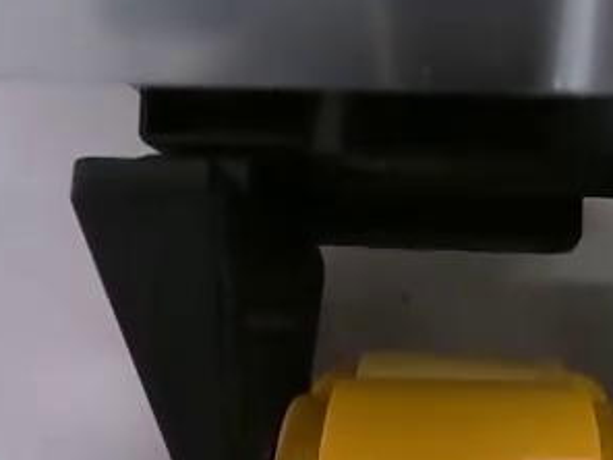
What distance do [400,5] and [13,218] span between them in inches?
6.12

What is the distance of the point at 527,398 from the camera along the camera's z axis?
0.310 feet

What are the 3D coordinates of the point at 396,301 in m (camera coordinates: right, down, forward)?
(0.019, 0.015, 0.171)

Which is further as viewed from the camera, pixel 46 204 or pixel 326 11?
pixel 46 204

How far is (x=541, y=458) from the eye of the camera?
0.289 feet

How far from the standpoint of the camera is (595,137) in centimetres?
9.1

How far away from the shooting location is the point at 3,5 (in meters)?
0.064

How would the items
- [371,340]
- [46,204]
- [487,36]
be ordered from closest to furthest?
[487,36], [371,340], [46,204]

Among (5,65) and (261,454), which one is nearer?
(5,65)

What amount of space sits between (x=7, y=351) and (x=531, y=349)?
0.348 ft

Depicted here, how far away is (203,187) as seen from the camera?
102 mm

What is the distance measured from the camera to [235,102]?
101mm

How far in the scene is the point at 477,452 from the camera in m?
0.089

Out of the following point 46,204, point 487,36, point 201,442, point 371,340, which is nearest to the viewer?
point 487,36

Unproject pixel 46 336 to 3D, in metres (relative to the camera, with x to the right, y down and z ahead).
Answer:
(-0.052, 0.022, 0.175)

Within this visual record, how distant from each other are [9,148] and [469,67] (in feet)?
0.561

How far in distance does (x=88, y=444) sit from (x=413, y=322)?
67mm

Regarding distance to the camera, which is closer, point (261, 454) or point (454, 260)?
point (261, 454)

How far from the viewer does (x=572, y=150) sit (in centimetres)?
9.3

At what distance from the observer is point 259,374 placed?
0.116m

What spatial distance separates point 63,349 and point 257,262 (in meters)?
0.073

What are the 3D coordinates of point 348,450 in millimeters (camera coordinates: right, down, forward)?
(5, 25, 92)

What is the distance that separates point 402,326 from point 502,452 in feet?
0.257
